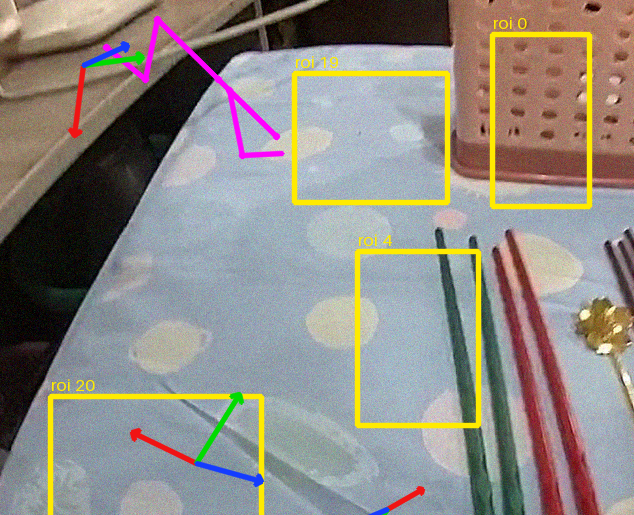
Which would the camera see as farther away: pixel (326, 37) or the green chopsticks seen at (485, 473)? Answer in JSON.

{"result": "pixel (326, 37)"}

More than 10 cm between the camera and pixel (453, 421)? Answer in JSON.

{"result": true}

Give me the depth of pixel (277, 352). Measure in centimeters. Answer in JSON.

{"result_cm": 27.2}

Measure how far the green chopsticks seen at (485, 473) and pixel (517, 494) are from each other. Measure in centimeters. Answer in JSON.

{"result_cm": 1.6}

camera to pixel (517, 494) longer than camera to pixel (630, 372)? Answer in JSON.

{"result": false}

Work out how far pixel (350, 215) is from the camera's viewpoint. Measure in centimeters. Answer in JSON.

{"result_cm": 34.4}

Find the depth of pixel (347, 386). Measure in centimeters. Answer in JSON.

{"result_cm": 25.1}

